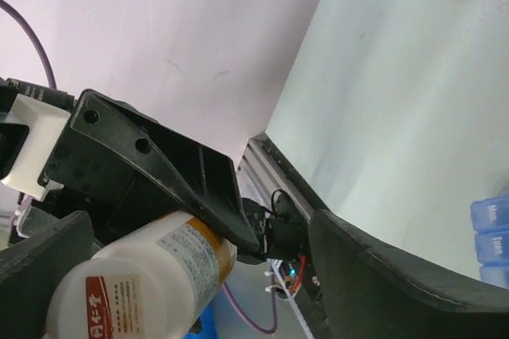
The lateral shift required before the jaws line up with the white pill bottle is 2.1cm to the left.
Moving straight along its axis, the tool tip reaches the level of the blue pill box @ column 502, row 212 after 10.5cm.
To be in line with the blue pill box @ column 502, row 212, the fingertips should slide 25.9cm to the right.
